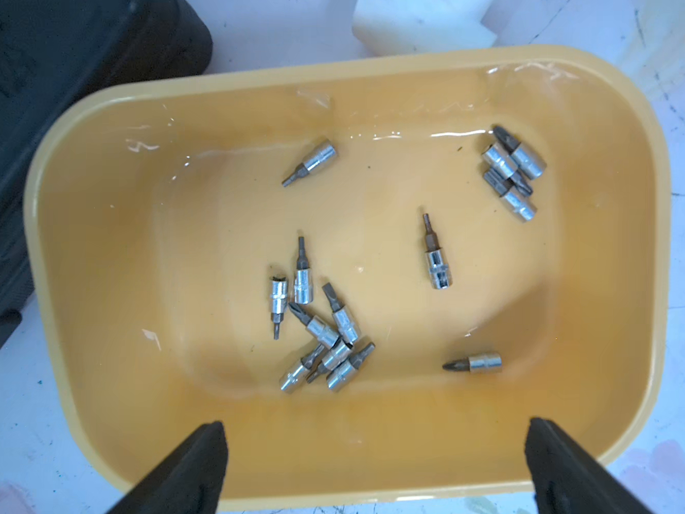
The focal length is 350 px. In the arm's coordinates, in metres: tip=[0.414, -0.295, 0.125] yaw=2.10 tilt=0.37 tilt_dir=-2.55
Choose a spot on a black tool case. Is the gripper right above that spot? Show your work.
Black tool case: pixel (20, 27)
Where the gripper would land: (380, 321)
Offset right in the picture ≈ -0.129 m
Offset up in the picture ≈ 0.122 m
Picture right, in the arm's axes = (cos(yaw), sin(yaw)) = (cos(2.10), sin(2.10)) = (-0.505, 0.863)
Picture up, in the arm's axes = (-sin(yaw), cos(yaw)) = (-0.863, -0.505)
Move = offset right * picture right + offset up * picture up = -0.129 * (-0.505, 0.863) + 0.122 * (-0.863, -0.505) = (-0.040, -0.173) m
Target = tip + move = (0.414, -0.295) + (-0.040, -0.173) = (0.374, -0.468) m
Distance to move = sqrt((-0.040)^2 + (-0.173)^2) = 0.178 m
Lined up (within 0.02 m)? 0.178 >= 0.02, so no
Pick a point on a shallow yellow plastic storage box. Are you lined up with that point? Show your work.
Shallow yellow plastic storage box: pixel (164, 220)
Where the gripper would land: (380, 321)
Offset right in the picture ≈ -0.118 m
Offset up in the picture ≈ 0.055 m
Picture right, in the arm's axes = (cos(yaw), sin(yaw)) = (cos(2.10), sin(2.10)) = (-0.505, 0.863)
Picture up, in the arm's axes = (-sin(yaw), cos(yaw)) = (-0.863, -0.505)
Move = offset right * picture right + offset up * picture up = -0.118 * (-0.505, 0.863) + 0.055 * (-0.863, -0.505) = (0.012, -0.130) m
Target = tip + move = (0.414, -0.295) + (0.012, -0.130) = (0.426, -0.425) m
Distance to move = sqrt(0.012^2 + (-0.130)^2) = 0.131 m
Lined up (within 0.02 m)? 0.131 >= 0.02, so no
